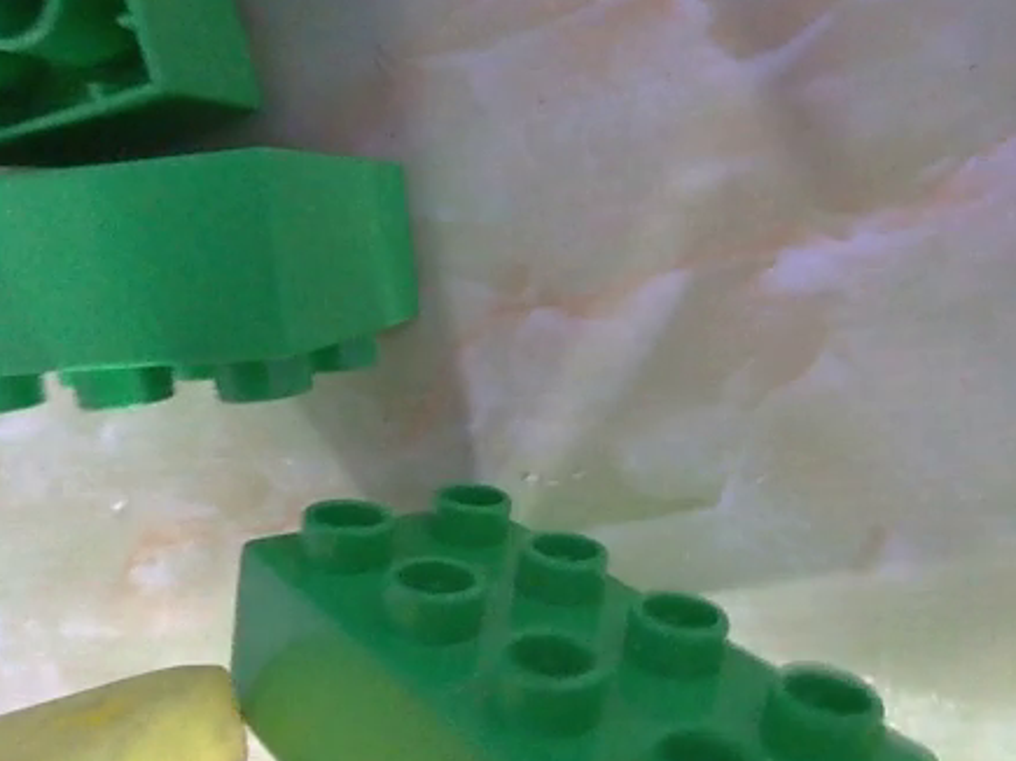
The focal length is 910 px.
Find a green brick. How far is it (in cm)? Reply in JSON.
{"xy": [253, 271], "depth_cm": 8.2}
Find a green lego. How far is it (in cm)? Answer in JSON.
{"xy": [526, 729], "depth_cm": 7.4}
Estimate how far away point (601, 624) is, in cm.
9.1
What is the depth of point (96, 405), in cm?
9.1
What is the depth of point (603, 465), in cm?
11.3
